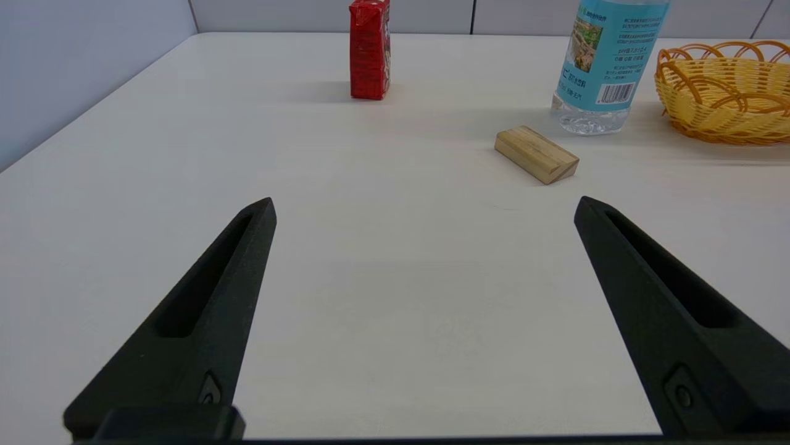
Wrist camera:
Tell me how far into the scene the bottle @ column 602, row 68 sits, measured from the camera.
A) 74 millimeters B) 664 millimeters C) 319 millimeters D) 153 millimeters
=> C
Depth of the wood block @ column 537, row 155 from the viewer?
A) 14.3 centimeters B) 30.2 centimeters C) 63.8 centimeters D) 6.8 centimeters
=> B
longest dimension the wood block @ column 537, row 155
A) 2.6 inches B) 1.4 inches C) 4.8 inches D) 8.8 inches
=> A
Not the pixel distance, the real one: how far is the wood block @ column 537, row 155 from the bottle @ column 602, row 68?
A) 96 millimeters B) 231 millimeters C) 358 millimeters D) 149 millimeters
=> A
